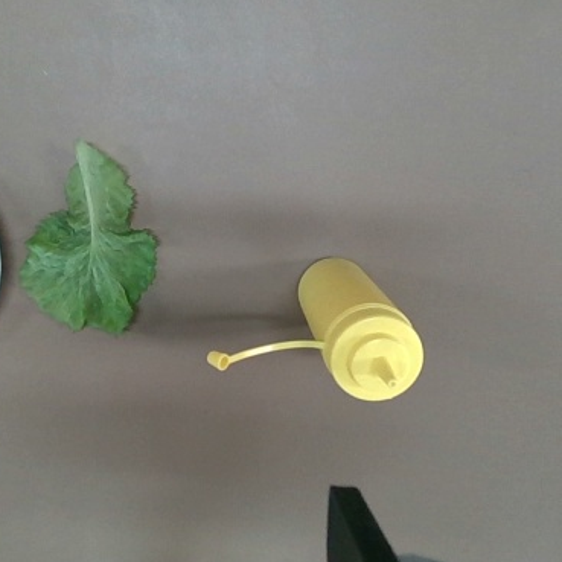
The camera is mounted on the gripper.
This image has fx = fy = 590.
Relative to the gripper, is the yellow squeeze bottle @ 364,337 on the left? True or false?
=> false
Check whether the end effector's approach axis comes within 2 inches of the lettuce leaf @ 92,255. True or false?
=> false
How much approach distance remains between the fingertips and the lettuce leaf @ 92,255, in inches? Round it.
=> That'd be 14 inches.
